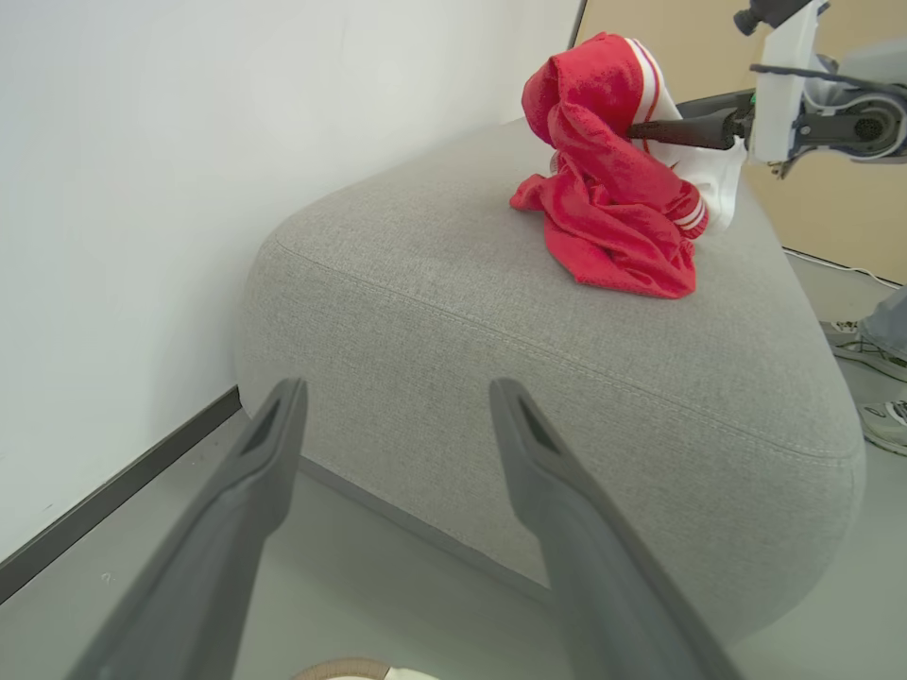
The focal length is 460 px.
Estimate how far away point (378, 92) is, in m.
0.66
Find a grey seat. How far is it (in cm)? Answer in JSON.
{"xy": [521, 311], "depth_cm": 34.7}
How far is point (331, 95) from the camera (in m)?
0.57
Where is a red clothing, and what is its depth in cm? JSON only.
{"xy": [607, 216], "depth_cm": 36.2}
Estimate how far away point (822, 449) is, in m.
0.29
